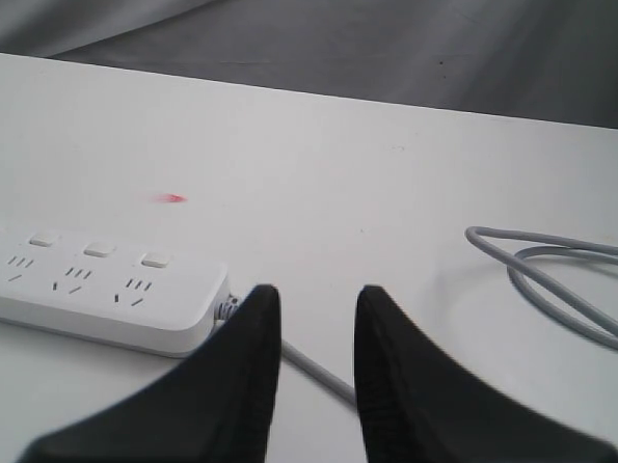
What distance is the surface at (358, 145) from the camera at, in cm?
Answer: About 56.0 cm.
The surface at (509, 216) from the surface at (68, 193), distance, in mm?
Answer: About 397 mm.
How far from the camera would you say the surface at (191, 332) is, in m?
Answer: About 0.309 m.
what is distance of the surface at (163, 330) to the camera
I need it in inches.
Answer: About 11.9 in.
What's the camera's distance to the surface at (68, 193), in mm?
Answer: About 457 mm.
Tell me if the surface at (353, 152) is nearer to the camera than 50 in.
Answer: Yes.
